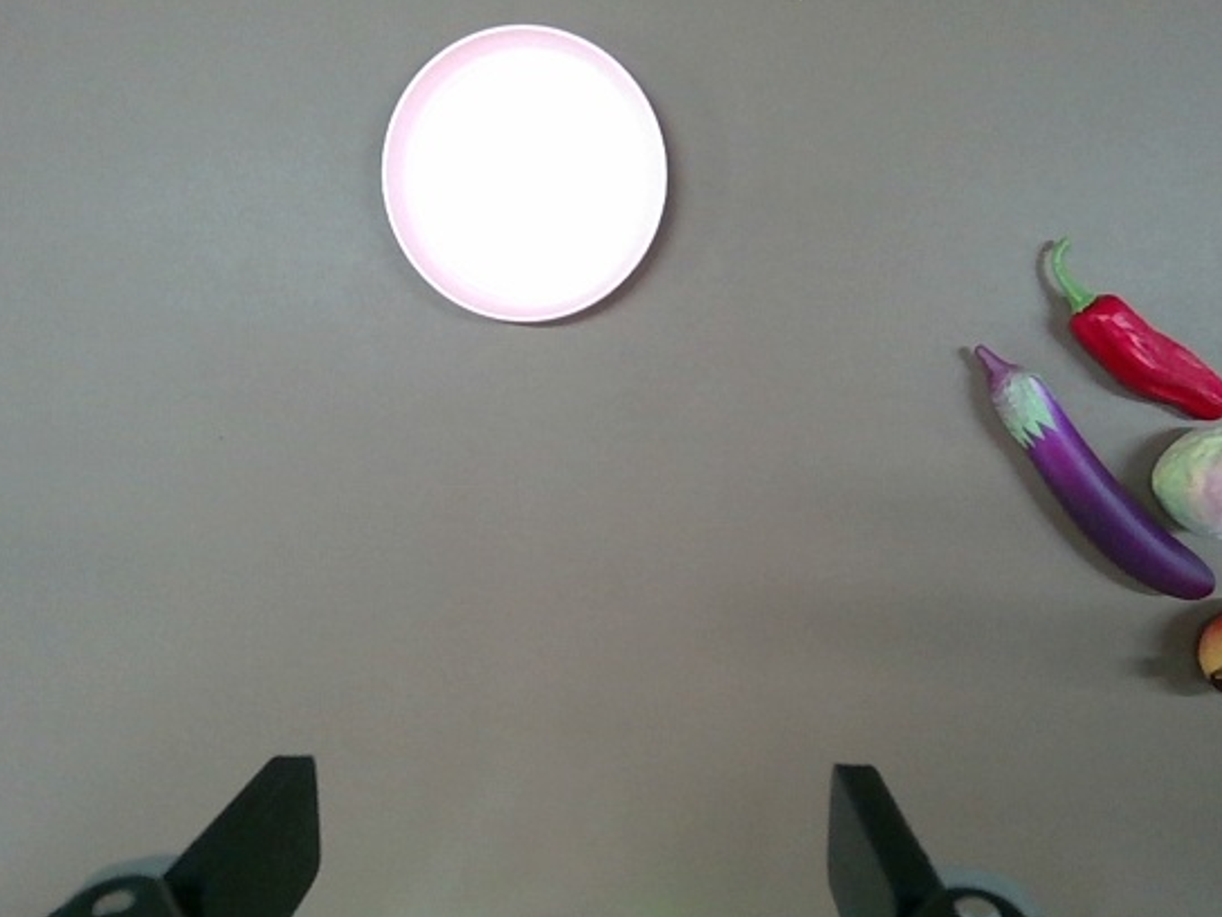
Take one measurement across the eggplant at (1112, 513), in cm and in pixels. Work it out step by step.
Actual size ≈ 23.0 cm
Edges: (984, 369), (1189, 599)
Apparent size = √((1189 - 984)² + (599 - 369)²) = 308 px
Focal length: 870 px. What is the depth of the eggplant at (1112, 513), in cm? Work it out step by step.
Depth = focal length · actual size / apparent size = 870 · 23.0 / 308 = 65.0 cm
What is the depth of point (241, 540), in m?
0.675
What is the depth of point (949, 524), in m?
0.657
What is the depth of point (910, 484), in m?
0.653
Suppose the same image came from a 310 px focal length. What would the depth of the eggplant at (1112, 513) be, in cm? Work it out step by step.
Depth = focal length · actual size / apparent size = 310 · 23.0 / 308 = 23.1 cm
